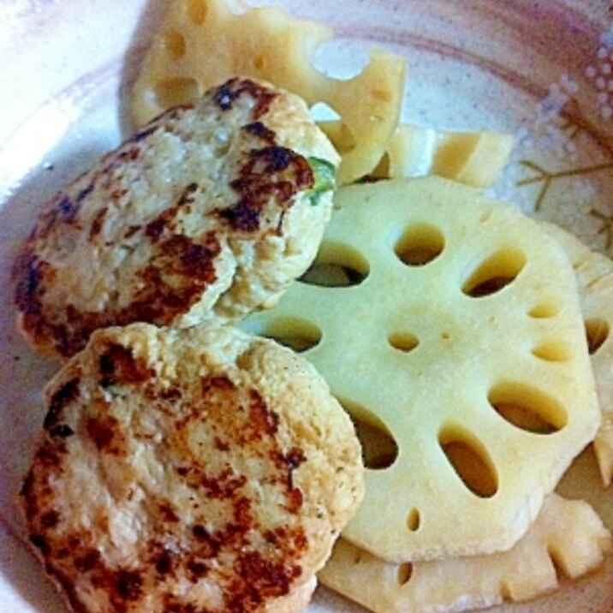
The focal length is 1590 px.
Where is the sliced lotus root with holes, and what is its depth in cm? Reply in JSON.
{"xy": [446, 362], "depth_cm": 25.1}
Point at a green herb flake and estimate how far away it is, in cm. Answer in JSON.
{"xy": [320, 178], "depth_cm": 24.3}
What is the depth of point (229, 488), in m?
0.225
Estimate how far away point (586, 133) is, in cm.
28.1
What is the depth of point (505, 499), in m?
0.240
